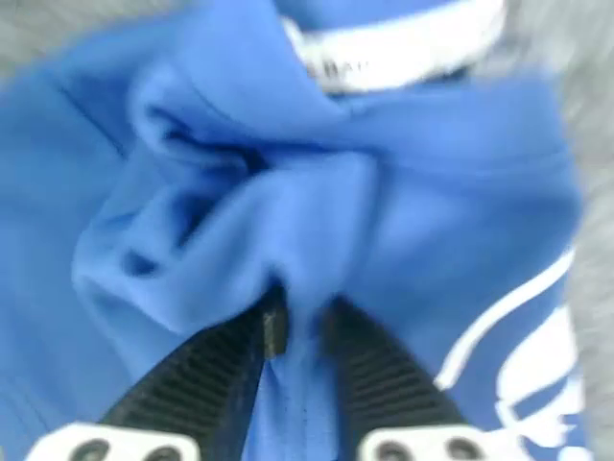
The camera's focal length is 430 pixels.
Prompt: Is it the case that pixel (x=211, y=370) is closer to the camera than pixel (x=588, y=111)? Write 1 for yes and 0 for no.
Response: 1

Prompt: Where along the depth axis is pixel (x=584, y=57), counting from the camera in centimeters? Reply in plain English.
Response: I'd estimate 11.8 centimetres.

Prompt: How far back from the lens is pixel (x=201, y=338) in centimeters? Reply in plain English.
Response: Close to 10.5 centimetres.

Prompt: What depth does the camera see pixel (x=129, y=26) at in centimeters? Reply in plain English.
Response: I'd estimate 10.9 centimetres.

